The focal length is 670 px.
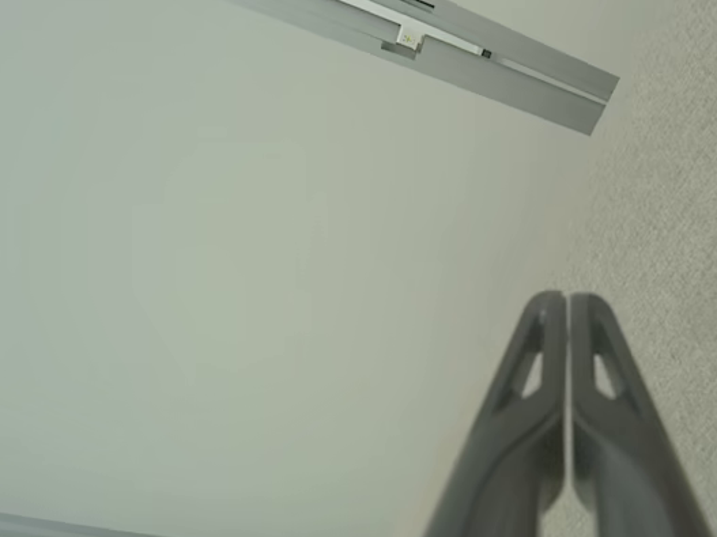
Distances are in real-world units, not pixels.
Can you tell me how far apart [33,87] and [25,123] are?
0.149 ft

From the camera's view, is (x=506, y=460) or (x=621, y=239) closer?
(x=506, y=460)

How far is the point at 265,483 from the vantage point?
1.188 metres

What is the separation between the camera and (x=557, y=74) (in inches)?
27.48

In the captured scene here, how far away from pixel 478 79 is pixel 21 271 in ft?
2.037

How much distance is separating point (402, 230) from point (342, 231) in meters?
0.073

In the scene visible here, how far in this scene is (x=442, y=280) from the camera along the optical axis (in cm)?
88.6

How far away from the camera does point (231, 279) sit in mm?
928

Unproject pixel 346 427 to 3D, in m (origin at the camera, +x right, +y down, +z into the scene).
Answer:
(-0.015, 0.247, 1.083)

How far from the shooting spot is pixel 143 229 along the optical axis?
89.6 cm

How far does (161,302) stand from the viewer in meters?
0.965

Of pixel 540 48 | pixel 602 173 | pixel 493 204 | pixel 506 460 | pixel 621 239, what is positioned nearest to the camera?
pixel 506 460

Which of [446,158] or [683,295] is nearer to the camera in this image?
[683,295]

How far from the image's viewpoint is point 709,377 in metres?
0.213

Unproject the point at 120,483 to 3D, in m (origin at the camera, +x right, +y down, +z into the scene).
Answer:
(-0.371, 0.348, 1.218)

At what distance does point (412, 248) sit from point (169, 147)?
0.969 ft

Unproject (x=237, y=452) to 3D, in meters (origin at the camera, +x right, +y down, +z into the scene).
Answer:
(-0.182, 0.289, 1.143)

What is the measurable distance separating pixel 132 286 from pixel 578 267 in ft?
2.361

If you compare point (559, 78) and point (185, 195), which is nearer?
point (559, 78)

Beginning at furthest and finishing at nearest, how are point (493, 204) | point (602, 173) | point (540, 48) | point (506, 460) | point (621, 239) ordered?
point (493, 204)
point (540, 48)
point (602, 173)
point (621, 239)
point (506, 460)

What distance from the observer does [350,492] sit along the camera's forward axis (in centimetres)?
118.7

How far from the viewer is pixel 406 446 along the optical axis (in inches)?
43.22

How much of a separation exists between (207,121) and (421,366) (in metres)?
0.436
